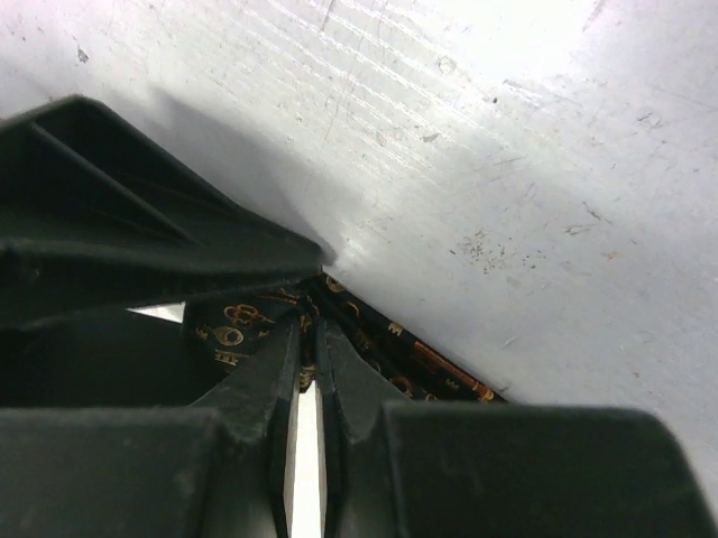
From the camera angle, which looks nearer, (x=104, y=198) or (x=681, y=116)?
(x=681, y=116)

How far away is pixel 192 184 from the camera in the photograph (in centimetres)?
13.4

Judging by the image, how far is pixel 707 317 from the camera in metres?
0.104

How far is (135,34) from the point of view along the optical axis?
13.6 cm

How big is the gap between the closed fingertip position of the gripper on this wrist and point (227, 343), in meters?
0.027

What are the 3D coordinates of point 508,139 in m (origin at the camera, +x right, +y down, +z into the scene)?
(0.031, -0.027, 0.104)

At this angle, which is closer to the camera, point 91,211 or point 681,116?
point 681,116

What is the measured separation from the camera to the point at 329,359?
10.7 centimetres

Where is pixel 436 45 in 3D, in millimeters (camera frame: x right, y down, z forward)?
(16, -46, 101)

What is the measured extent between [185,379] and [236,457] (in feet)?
0.362

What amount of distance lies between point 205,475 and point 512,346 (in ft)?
0.347

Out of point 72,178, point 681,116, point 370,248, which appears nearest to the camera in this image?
point 681,116

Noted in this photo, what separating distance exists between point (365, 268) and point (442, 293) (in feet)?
0.076

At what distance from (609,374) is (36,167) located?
146 mm

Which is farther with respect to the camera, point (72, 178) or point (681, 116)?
point (72, 178)

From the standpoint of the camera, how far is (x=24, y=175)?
0.108 meters

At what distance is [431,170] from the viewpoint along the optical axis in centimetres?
11.5

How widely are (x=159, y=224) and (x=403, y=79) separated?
67 millimetres

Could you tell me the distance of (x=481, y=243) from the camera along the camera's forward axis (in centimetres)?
11.9

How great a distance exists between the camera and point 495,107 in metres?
0.102

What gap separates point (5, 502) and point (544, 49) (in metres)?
0.102

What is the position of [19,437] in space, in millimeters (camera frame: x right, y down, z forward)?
(-23, 11, 31)

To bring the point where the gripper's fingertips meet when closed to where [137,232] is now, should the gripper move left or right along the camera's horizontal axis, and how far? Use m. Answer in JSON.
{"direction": "left", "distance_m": 0.038}

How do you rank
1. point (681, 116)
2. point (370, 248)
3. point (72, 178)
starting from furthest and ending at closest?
point (370, 248) → point (72, 178) → point (681, 116)

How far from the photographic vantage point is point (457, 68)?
10.2 centimetres

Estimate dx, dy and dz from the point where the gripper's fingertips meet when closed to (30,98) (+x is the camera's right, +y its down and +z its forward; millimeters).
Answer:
(-111, -84, 27)

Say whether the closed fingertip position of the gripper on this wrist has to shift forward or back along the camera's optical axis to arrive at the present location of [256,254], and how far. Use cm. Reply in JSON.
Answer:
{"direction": "back", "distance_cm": 2.1}
